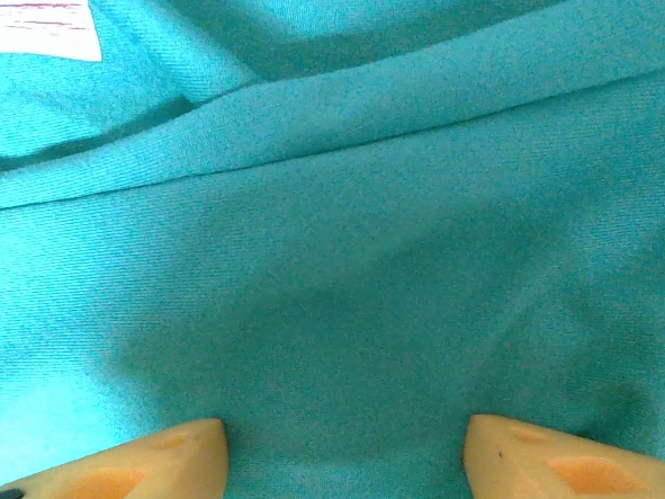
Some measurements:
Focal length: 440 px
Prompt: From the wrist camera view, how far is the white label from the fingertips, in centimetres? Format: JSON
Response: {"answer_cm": 10.2}

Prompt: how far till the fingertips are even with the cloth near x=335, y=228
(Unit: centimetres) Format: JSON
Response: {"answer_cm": 1.1}

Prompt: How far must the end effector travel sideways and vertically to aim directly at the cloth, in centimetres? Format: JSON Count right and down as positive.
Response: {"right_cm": -0.3, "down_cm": -4.3}

